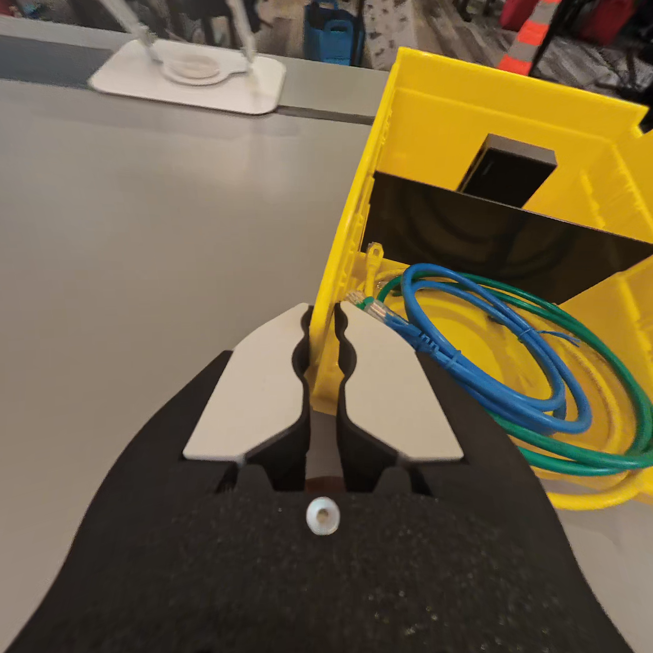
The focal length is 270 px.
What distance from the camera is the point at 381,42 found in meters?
1.710

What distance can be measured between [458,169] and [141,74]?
42.2 centimetres

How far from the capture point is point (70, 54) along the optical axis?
0.370 metres

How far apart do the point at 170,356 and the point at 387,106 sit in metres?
0.228

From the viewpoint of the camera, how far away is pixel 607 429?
0.174m

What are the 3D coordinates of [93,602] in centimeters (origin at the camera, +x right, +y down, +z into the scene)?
(-3.4, 4.0, 4.0)

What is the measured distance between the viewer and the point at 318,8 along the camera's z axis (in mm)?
1582

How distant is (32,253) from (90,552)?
0.275m

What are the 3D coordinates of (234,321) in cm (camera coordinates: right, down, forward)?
(-7.0, -0.4, 20.9)

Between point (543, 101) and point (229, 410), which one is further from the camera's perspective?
point (543, 101)

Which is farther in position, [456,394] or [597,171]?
[597,171]

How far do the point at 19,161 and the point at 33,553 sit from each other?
33.7cm

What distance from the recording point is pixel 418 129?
266 millimetres

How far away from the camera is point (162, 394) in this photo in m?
0.179

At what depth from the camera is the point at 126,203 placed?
0.835 feet

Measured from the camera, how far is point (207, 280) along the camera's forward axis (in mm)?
224

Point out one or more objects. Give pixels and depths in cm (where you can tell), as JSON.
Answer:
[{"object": "yellow cord", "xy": [597, 498]}, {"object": "black box-shaped switch", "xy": [508, 169], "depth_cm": 21.4}, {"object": "black divider", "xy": [477, 226], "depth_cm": 20.0}, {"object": "green cord", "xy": [614, 360]}, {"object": "blue cord", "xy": [512, 396]}, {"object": "yellow bin", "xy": [495, 116], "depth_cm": 25.0}]
